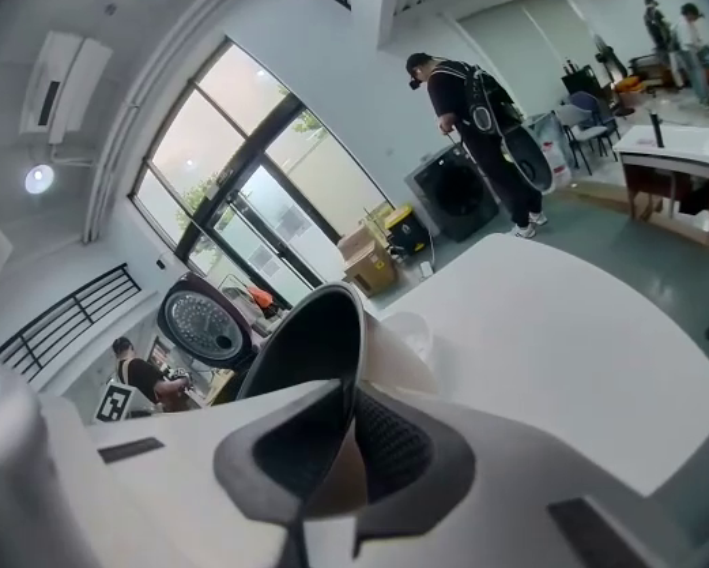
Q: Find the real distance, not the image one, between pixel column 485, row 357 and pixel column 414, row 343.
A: roughly 0.16 m
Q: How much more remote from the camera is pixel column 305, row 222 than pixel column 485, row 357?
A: roughly 2.72 m
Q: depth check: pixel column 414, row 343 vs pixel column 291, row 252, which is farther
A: pixel column 291, row 252
